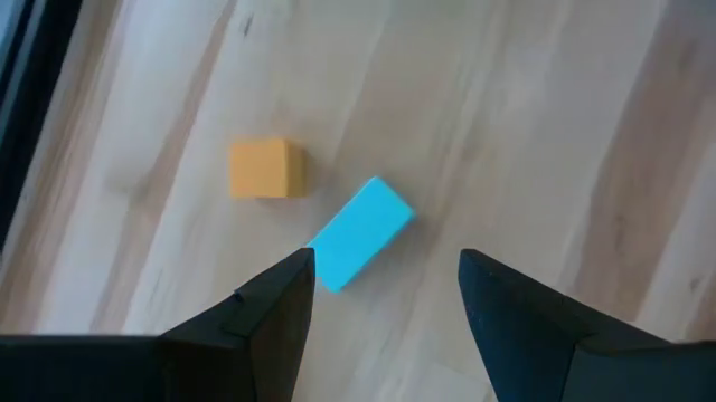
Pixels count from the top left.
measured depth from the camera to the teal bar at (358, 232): 18.5 cm
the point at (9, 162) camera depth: 21.8 cm
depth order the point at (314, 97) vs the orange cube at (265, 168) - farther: The point at (314, 97)
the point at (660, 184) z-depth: 18.5 cm
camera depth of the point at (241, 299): 7.1 cm
